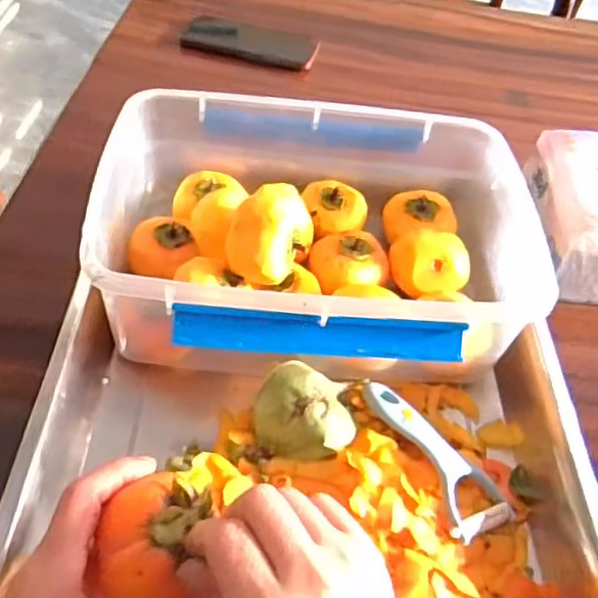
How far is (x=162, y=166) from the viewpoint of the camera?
1.879 ft

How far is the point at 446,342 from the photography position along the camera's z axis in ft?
1.38

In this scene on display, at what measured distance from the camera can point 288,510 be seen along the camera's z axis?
26.8cm

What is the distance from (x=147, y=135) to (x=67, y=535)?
0.34 meters

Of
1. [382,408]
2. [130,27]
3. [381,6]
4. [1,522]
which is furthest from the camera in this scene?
[381,6]

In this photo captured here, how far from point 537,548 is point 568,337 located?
0.19 m

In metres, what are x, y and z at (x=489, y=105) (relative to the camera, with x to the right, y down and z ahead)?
(0.231, -0.235, 0.778)

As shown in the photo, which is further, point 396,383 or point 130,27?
point 130,27

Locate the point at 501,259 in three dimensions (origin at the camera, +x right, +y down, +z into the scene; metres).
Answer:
(0.155, -0.031, 0.497)

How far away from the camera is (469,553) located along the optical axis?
0.40 metres

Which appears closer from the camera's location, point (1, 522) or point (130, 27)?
point (1, 522)

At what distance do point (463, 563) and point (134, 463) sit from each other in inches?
8.03

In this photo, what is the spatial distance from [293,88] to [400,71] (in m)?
0.14

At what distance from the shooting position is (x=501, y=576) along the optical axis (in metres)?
0.39

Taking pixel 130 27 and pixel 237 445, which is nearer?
pixel 237 445

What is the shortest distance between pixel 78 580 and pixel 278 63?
0.65 metres

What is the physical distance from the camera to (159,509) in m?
0.29

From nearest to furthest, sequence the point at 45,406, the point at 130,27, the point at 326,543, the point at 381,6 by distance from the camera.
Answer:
the point at 326,543
the point at 45,406
the point at 130,27
the point at 381,6

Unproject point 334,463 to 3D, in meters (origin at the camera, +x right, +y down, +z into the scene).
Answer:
(0.022, 0.103, 0.410)

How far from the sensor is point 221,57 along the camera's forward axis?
772 millimetres

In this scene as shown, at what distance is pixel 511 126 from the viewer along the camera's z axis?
758 millimetres

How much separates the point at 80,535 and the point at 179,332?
14.9cm

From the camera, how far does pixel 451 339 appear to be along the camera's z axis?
1.378 feet
